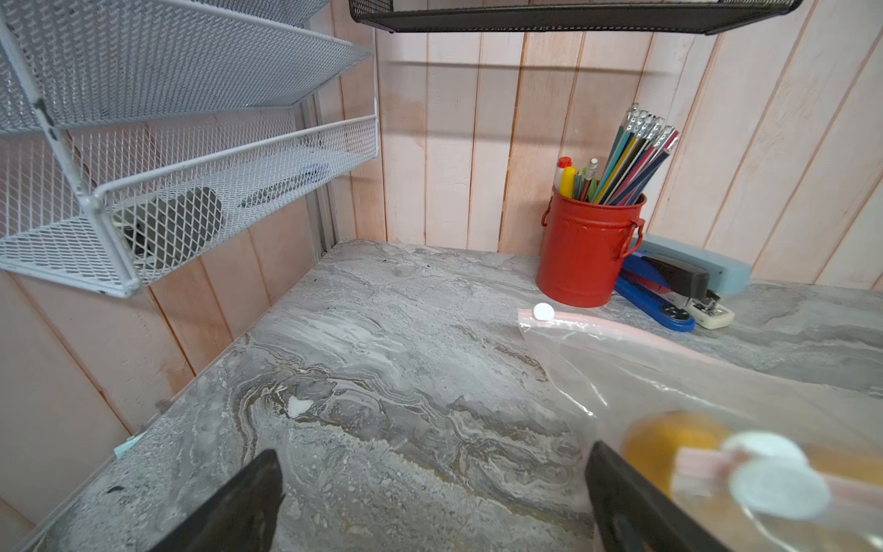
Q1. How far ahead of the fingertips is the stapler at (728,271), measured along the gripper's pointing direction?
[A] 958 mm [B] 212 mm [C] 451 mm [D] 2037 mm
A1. [B] 212 mm

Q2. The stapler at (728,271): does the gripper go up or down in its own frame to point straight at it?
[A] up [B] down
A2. [B] down

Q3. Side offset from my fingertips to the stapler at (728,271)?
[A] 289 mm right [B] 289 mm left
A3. [A] 289 mm right

